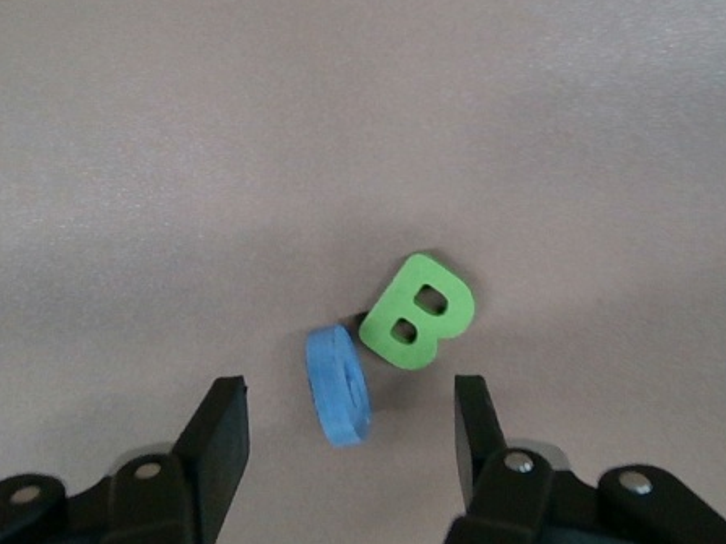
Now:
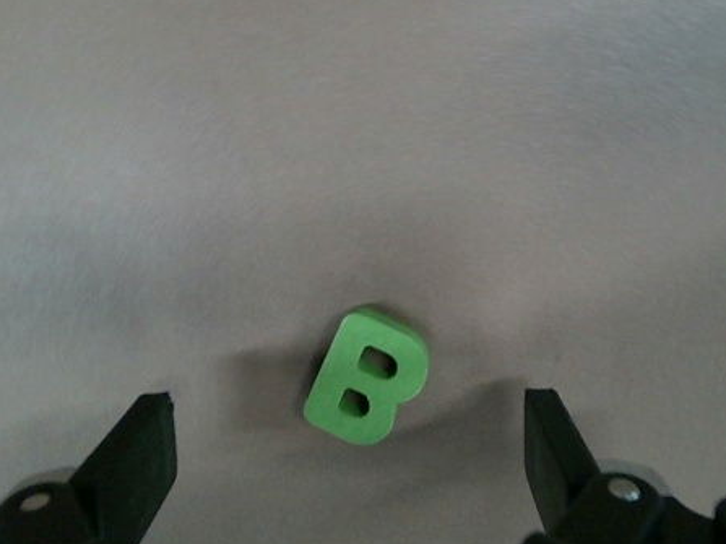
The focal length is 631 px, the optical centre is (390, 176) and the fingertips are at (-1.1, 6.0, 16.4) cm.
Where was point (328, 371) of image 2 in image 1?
[387, 300]
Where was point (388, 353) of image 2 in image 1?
[442, 293]
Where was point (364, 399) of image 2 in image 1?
[413, 330]
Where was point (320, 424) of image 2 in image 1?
[371, 346]
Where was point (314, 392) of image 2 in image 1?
[370, 318]
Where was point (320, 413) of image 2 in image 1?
[373, 335]
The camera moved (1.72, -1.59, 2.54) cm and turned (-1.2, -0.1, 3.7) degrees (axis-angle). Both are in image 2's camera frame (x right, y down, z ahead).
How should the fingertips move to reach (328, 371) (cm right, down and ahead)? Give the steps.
In image 1: (387, 300)
Lens distortion: small
With the camera's turn undone = (387, 300) rotated by (1.2, 0.1, -3.7) degrees = (396, 286)
Shift in y = 286 − 371 = -85 px
Pixels from centre = 286 − 176 = 110 px
Depth = (focal length × move down − pixels from centre × move ahead) / shift = (631 × (-1.59) − 110 × 2.54) / (-85) = (-1003.29 − 279.4) / (-85) = -1282.69 / (-85) = 15.1 cm
Right of the camera = (x − centre x) × depth / focal length = (328 − 390) × 15.1 / 631 = -1.5 cm
Down from the camera = (y − centre y) × depth / focal length = (371 − 176) × 15.1 / 631 = 4.7 cm
Offset = (right, down, depth) − fingertips = (-1.5, 4.7, 15.1) − (-1.1, 6.0, 16.4) = (-0.4, -1.3, -1.3) cm
Between the fingers? maybe
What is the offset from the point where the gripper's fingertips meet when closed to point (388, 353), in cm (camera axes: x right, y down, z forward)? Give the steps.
In image 1: (442, 293)
Lens distortion: small
With the camera's turn undone = (442, 293) rotated by (1.2, 0.1, -3.7) degrees = (450, 276)
Shift in y = 276 − 353 = -77 px
Pixels from centre = 276 − 176 = 100 px
Depth = (focal length × move down − pixels from centre × move ahead) / shift = (631 × (-1.59) − 100 × 2.54) / (-77) = (-1003.29 − 254) / (-77) = -1257.29 / (-77) = 16.3 cm
Right of the camera = (x − centre x) × depth / focal length = (388 − 390) × 16.3 / 631 = -0.1 cm
Down from the camera = (y − centre y) × depth / focal length = (353 − 176) × 16.3 / 631 = 4.6 cm
Offset = (right, down, depth) − fingertips = (-0.1, 4.6, 16.3) − (-1.1, 6.0, 16.4) = (1.0, -1.4, -0.1) cm
Between the fingers? maybe
